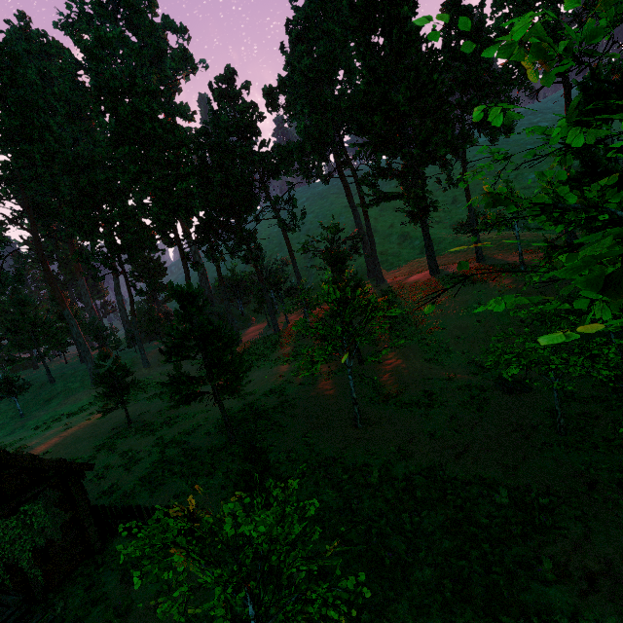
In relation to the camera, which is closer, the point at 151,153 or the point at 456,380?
the point at 456,380

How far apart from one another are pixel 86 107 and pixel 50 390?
137 ft

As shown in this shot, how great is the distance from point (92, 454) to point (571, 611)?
2445cm

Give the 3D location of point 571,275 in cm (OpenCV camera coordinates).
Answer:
(239, -33, 286)

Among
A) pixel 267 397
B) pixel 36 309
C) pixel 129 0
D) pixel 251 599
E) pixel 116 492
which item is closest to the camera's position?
pixel 251 599

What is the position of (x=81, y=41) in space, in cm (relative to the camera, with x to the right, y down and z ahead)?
(-2663, -3125, 3603)

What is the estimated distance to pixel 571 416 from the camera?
13.6 metres

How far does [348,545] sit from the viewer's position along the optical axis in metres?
9.76

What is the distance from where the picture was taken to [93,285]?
7025cm

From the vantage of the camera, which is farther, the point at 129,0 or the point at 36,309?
the point at 36,309

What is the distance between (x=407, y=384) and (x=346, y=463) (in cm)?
765

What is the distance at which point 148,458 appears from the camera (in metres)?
17.8

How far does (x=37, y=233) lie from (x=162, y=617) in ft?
138

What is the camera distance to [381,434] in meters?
15.4

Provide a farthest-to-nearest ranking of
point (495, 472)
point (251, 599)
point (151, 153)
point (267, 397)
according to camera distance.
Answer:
point (151, 153) > point (267, 397) > point (495, 472) > point (251, 599)

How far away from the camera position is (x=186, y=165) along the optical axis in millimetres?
32250

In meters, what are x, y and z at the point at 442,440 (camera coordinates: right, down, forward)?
(6.03, 5.94, 14.35)

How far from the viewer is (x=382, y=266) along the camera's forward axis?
151 ft

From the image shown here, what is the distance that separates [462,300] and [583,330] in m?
25.3

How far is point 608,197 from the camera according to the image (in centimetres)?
863

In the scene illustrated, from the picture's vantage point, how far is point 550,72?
4.60 metres

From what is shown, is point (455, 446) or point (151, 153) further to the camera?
point (151, 153)

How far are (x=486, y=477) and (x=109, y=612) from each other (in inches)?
508
